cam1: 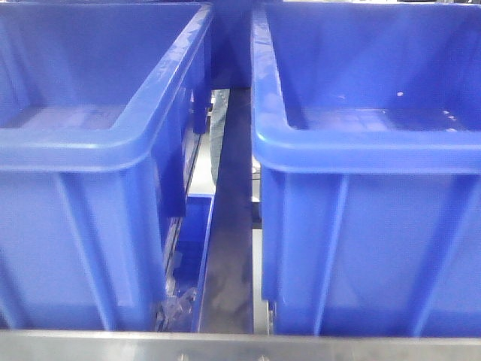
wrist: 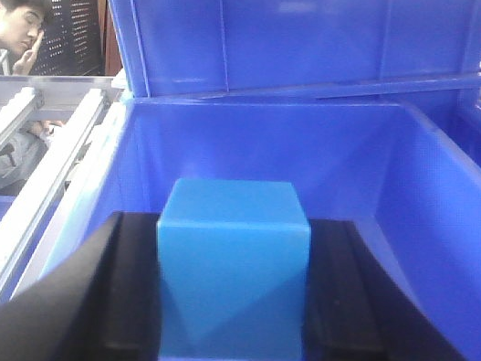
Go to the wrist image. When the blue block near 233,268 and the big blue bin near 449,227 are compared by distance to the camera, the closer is the blue block.
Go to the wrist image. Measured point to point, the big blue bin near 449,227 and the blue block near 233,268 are 40cm apart.
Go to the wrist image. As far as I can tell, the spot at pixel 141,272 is 10cm from the camera.
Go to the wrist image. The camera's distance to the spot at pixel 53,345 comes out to 6cm.
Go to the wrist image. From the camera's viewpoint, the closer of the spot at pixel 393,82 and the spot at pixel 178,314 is the spot at pixel 178,314.
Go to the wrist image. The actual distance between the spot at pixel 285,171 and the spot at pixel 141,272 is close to 52cm.
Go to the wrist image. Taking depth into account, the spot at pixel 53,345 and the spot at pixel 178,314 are 5cm apart.
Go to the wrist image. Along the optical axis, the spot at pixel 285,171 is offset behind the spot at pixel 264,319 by 50cm.
